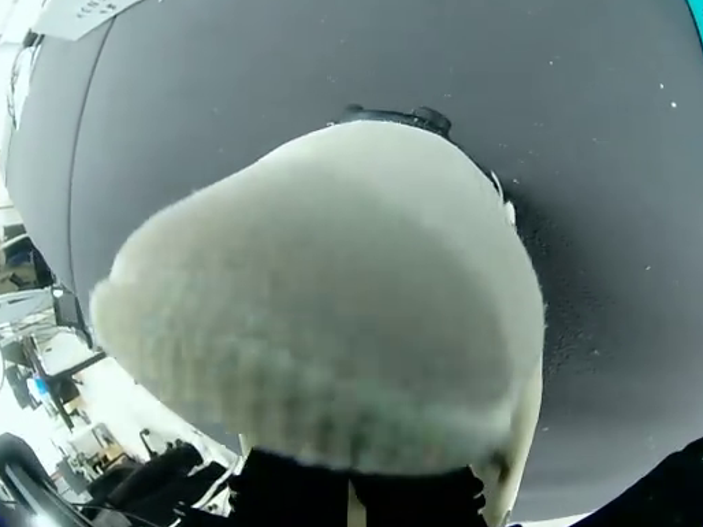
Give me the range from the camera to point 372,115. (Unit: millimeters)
118 mm
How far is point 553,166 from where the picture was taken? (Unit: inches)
4 in
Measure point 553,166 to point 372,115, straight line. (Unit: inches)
3 in
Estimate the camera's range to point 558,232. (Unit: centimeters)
11 cm
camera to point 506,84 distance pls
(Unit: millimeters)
98 mm
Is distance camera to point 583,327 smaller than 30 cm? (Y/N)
Y
